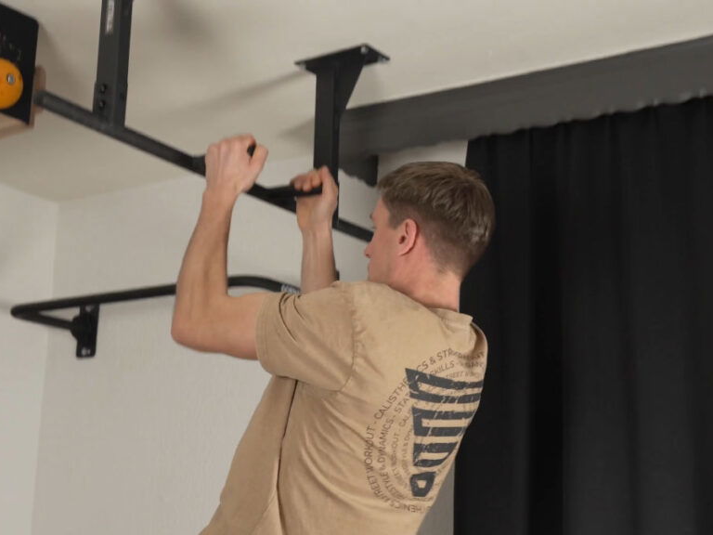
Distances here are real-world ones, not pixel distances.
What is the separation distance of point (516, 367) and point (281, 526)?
2.45 ft

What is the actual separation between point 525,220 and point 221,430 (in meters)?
1.04

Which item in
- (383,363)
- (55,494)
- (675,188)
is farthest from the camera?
(55,494)

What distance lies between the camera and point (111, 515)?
8.85 feet

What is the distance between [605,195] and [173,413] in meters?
1.36

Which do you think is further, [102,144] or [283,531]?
[102,144]

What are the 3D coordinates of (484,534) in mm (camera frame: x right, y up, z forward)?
(280, -586, 2019)

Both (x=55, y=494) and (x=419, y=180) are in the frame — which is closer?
(x=419, y=180)

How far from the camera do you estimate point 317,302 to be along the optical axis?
149cm

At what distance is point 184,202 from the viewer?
280cm

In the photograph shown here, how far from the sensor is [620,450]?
75.4 inches

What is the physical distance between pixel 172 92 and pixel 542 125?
34.6 inches

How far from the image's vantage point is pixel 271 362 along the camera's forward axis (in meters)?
1.47

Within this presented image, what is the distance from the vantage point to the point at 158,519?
2.60m

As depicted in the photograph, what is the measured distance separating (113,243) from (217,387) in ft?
2.15

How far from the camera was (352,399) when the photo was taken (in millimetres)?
1485

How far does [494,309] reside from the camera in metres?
2.13

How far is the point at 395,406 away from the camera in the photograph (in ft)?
4.96

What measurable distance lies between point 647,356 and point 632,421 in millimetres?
140

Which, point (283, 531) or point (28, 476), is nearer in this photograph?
point (283, 531)

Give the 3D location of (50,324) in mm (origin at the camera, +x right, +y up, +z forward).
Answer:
(-929, -173, 2806)

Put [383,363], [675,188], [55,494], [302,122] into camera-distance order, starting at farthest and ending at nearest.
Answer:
[55,494] → [302,122] → [675,188] → [383,363]

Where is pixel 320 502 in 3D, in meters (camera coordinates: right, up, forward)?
(-0.06, -0.39, 1.52)
